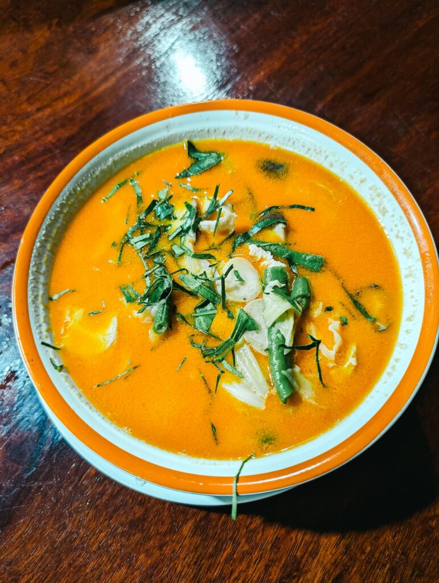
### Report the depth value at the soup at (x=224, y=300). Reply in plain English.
The z-distance from the camera to the soup at (x=224, y=300) is 260 mm.

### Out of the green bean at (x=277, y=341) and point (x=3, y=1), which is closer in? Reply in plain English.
Comparing how far the green bean at (x=277, y=341) and point (x=3, y=1) are from the camera, the nearer is the green bean at (x=277, y=341).

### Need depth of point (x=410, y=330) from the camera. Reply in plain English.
The camera sees point (x=410, y=330) at a depth of 251 mm.

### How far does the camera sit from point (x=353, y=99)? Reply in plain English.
Judging by eye, point (x=353, y=99) is 306 mm from the camera.

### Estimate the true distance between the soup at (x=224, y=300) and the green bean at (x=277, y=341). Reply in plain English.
Measured point to point, the soup at (x=224, y=300) and the green bean at (x=277, y=341) are 31 mm apart.

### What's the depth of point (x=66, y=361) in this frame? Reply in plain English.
From the viewpoint of this photo, point (x=66, y=361) is 256 mm away.

